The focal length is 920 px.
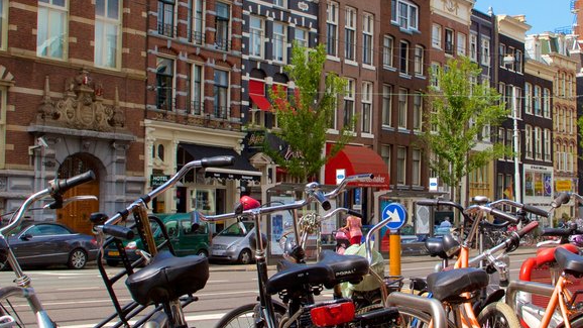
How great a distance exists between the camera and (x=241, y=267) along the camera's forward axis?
79.1 feet

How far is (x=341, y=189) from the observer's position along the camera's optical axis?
5.57 meters

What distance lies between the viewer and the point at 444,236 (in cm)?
580

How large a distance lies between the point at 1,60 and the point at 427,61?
23.9 m

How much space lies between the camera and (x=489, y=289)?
5.68 meters

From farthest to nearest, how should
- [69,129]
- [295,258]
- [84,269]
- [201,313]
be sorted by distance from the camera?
[69,129] → [84,269] → [201,313] → [295,258]

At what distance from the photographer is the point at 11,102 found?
1058 inches

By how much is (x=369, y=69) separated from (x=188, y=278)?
37.7m

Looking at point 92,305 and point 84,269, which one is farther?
point 84,269

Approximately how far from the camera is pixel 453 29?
4748 centimetres

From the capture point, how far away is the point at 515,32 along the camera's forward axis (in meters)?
53.2

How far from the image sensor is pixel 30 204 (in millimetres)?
4227

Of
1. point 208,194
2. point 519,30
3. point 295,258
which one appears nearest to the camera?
point 295,258

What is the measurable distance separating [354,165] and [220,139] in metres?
7.19

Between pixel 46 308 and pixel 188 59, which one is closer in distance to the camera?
pixel 46 308

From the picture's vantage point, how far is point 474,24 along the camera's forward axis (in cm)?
4964

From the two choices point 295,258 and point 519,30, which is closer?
point 295,258

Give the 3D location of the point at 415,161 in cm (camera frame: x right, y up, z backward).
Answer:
(597, 9, -4421)

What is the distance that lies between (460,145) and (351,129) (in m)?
7.39

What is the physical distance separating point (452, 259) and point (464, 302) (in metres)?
1.45

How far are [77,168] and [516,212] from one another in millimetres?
23906

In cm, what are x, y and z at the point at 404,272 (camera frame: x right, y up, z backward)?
(260, -249, -2104)

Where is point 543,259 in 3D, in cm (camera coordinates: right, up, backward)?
(147, -56, -531)
